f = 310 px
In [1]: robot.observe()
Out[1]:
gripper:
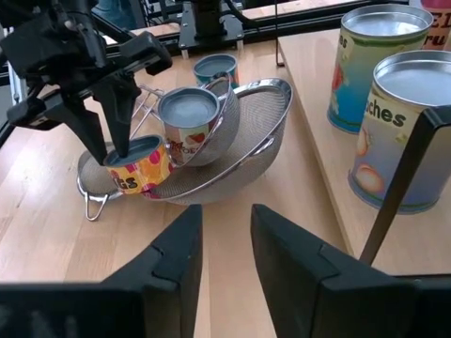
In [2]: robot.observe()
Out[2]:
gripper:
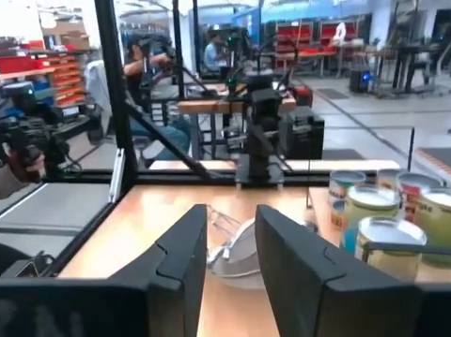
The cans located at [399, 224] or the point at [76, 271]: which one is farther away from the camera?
the point at [76, 271]
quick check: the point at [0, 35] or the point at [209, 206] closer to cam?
the point at [209, 206]
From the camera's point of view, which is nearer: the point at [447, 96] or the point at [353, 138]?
the point at [353, 138]
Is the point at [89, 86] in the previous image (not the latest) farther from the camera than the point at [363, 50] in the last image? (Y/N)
N
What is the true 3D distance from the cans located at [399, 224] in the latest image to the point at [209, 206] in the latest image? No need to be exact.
40 cm
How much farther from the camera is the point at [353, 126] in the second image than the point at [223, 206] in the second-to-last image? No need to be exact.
345 cm
